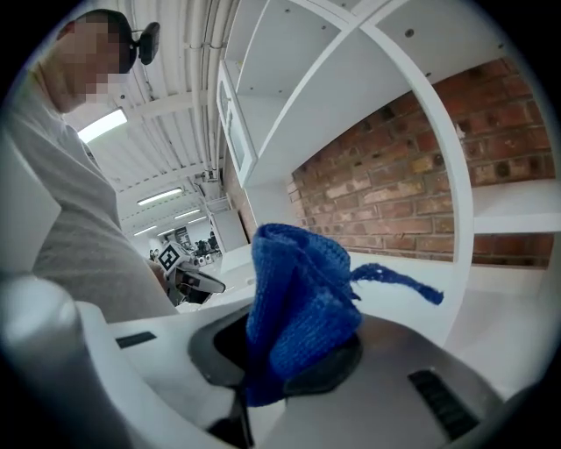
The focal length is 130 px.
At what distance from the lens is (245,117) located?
39.0 cm

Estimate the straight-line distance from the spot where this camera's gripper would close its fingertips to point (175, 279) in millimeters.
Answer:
297

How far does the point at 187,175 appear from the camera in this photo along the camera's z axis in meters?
2.591

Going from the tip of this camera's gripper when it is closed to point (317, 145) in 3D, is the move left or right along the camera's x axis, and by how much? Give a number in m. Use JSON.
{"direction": "right", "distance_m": 0.138}

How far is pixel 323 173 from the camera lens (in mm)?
571

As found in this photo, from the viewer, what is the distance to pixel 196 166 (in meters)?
2.655

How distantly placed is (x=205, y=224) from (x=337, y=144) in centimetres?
456.7

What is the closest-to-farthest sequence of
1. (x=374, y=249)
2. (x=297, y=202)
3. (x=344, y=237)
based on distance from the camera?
(x=374, y=249), (x=344, y=237), (x=297, y=202)

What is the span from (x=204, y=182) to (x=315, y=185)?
3.552 meters

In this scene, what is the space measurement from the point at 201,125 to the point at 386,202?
207.1 cm

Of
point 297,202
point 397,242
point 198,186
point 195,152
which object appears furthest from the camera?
point 198,186

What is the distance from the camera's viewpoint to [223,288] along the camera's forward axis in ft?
0.998

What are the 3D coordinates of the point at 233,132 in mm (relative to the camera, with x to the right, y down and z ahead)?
(-231, -476, 549)

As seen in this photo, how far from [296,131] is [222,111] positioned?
0.622 meters

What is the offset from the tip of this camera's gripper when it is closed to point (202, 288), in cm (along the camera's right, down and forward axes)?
(-18.4, 9.5, 17.7)

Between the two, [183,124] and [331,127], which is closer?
[331,127]

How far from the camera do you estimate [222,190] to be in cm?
377.4

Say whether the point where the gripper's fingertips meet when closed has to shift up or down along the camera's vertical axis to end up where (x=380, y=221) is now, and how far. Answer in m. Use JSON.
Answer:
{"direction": "up", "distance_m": 0.081}

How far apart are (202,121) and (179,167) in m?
1.757

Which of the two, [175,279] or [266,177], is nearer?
[175,279]

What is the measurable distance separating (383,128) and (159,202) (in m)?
5.002

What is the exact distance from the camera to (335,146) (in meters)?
0.461

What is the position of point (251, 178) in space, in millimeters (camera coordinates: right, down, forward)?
(-131, -227, 562)

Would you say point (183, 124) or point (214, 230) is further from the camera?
point (214, 230)

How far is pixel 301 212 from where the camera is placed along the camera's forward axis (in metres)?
0.838

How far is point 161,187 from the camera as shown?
8.480 ft

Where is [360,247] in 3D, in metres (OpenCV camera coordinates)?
(0.350, 0.081, 0.522)
